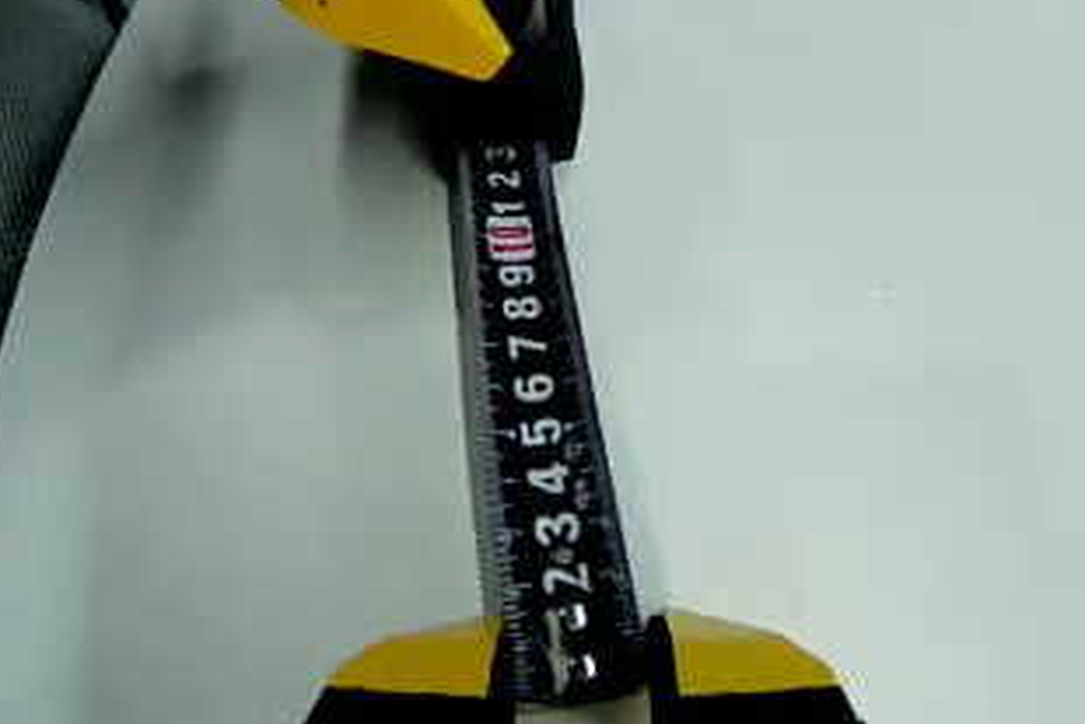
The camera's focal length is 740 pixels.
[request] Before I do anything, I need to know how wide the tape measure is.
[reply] Probably around 2.3 centimeters.
